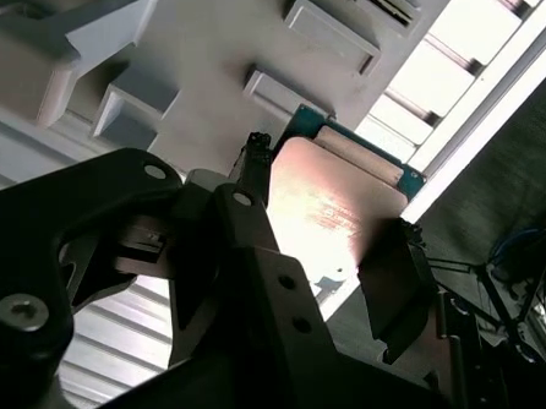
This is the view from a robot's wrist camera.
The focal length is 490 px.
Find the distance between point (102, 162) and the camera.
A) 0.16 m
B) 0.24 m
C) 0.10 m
C)

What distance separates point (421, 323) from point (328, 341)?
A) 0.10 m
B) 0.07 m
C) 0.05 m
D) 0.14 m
C)

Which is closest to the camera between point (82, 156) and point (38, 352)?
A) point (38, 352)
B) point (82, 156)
A)

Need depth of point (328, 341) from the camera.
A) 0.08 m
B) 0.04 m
A)

